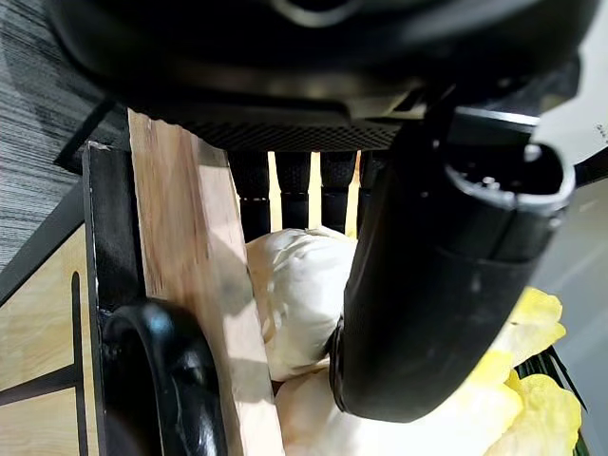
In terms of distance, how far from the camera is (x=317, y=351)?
88 mm

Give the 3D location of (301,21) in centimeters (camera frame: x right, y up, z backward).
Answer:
(-0.2, 3.0, -4.0)

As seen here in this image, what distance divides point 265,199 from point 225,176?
3.7 cm

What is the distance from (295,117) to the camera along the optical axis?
0.061 m

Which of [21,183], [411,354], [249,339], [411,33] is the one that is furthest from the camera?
[21,183]

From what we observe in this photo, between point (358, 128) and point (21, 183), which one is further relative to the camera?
point (21, 183)

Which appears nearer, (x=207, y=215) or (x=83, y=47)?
(x=83, y=47)

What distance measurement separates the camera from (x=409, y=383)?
0.072 m

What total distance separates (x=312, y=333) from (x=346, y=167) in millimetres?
66

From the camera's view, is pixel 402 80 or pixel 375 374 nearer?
pixel 402 80

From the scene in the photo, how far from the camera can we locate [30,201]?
2.113 feet

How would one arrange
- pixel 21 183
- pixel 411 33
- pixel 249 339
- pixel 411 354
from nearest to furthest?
pixel 411 33 → pixel 411 354 → pixel 249 339 → pixel 21 183

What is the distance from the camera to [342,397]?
8.3 centimetres

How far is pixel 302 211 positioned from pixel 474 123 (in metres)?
0.096

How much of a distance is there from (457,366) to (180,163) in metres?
0.106

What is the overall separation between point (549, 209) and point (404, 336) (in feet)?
0.116

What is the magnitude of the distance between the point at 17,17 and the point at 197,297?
1.174m

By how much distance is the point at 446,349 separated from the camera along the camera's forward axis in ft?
0.206

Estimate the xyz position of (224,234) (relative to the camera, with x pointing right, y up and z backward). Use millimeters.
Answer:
(-30, 2, -92)

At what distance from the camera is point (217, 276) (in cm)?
8.6

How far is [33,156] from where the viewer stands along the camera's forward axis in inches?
26.63

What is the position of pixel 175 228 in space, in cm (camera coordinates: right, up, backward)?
(-5.1, 0.4, -10.3)

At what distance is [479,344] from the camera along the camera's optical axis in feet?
0.206
